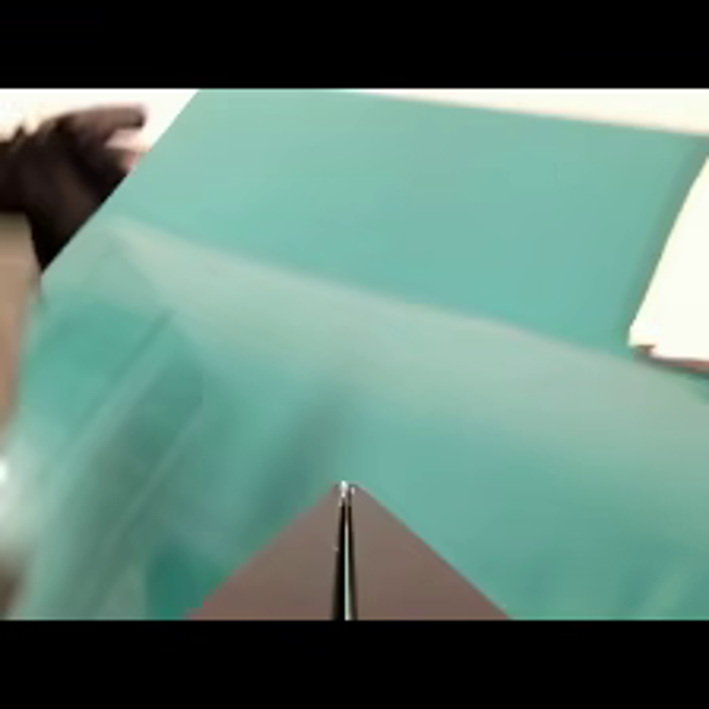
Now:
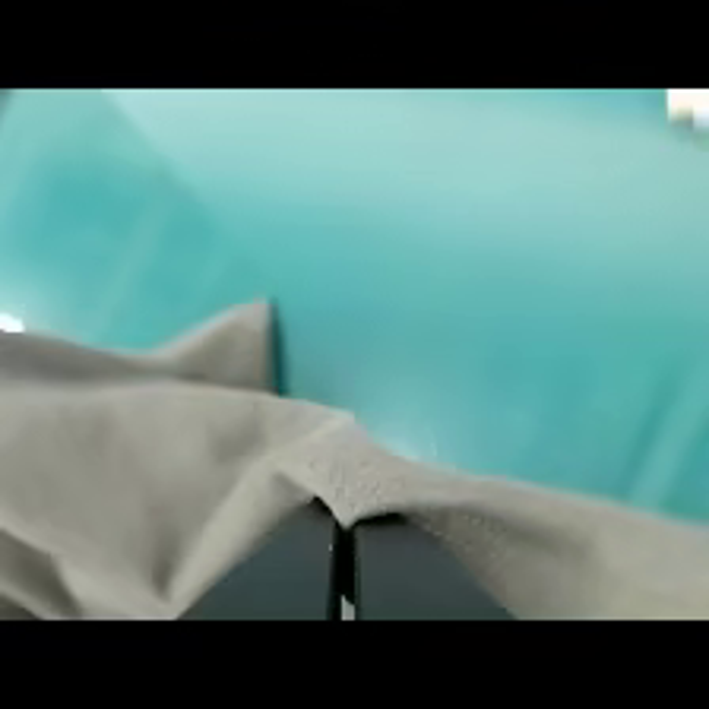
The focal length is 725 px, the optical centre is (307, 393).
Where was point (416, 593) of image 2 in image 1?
on the gripper
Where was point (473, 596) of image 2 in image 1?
on the gripper
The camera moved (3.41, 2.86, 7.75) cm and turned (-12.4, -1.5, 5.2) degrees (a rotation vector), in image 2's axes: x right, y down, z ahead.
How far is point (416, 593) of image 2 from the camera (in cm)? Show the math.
In image 1: it moves with the camera, so can't triangulate
Depth ≈ 11.0 cm
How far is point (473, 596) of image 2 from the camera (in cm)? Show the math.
In image 1: it moves with the camera, so can't triangulate
Depth ≈ 10.9 cm
